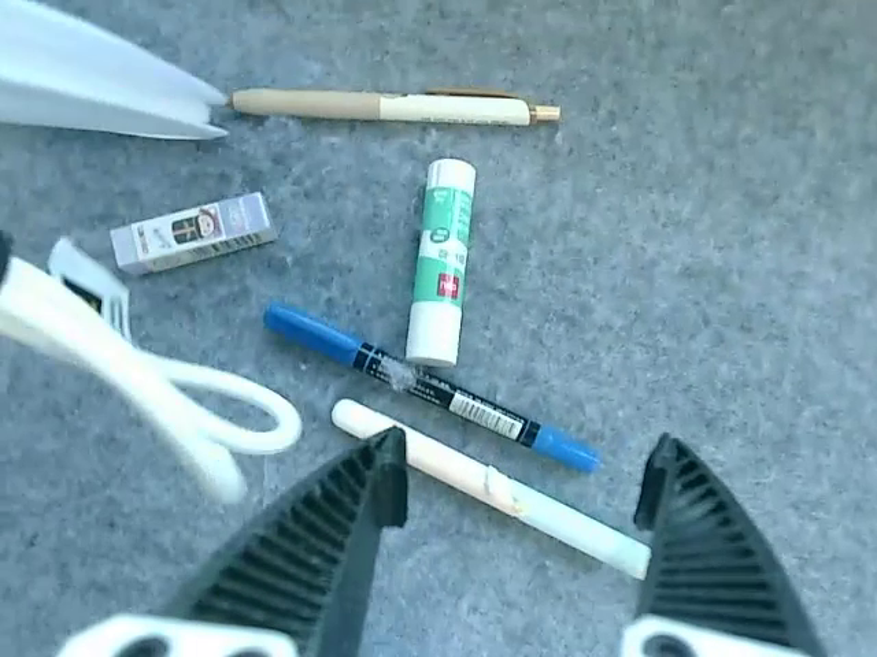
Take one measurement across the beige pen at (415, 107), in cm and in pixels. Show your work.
True size ≈ 14.2 cm
Edge pixels: (229, 102), (559, 112)
Size in pixels = sqrt((559 - 229)^2 + (112 - 102)^2) = 330 px
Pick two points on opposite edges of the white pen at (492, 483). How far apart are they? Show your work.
True size ≈ 1.2 cm
Edge pixels: (483, 502), (499, 471)
Size in pixels = sqrt((499 - 483)^2 + (502 - 471)^2) = 35 px
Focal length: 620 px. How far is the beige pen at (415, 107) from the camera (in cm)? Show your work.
Depth = focal length * true size / size in pixels = 620 * 14.2 / 330 = 26.7 cm
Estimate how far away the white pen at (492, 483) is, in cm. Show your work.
Depth = focal length * true size / size in pixels = 620 * 1.2 / 35 = 21.3 cm
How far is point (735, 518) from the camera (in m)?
0.099
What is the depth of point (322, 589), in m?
0.085
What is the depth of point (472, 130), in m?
0.271
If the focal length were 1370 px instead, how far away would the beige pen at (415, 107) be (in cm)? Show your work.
Depth = focal length * true size / size in pixels = 1370 * 14.2 / 330 = 59.0 cm
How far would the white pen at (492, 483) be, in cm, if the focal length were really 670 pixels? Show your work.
Depth = focal length * true size / size in pixels = 670 * 1.2 / 35 = 23.0 cm
